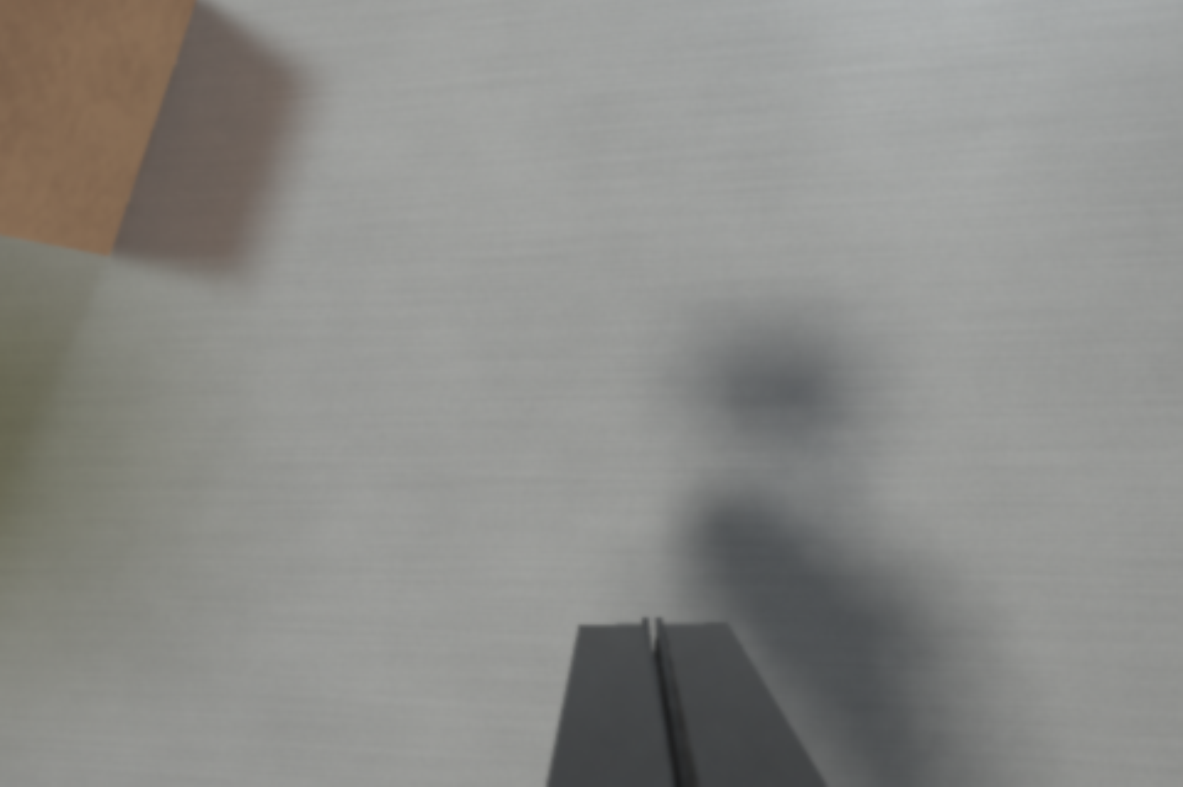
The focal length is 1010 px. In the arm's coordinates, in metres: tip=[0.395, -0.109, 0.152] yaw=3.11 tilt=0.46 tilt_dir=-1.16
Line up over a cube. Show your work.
Cube: at (35, 55)
Going straight down, the gripper lands at: (694, 555)
Offset right in the picture ≈ -0.102 m
Offset up in the picture ≈ 0.084 m
Picture right, in the arm's axes = (cos(yaw), sin(yaw)) = (cos(3.11), sin(3.11)) = (-1.000, 0.032)
Picture up, in the arm's axes = (-sin(yaw), cos(yaw)) = (-0.032, -1.000)
Move = offset right × picture right + offset up × picture up = -0.102 × (-1.000, 0.032) + 0.084 × (-0.032, -1.000) = (0.099, -0.087) m
Target = tip + move = (0.395, -0.109) + (0.099, -0.087) = (0.494, -0.196) m
Length of the move = √(0.099² + (-0.087)²) = 0.132 m
Lined up to begin with (within 0.02 m)? 0.132 ≥ 0.02, so no
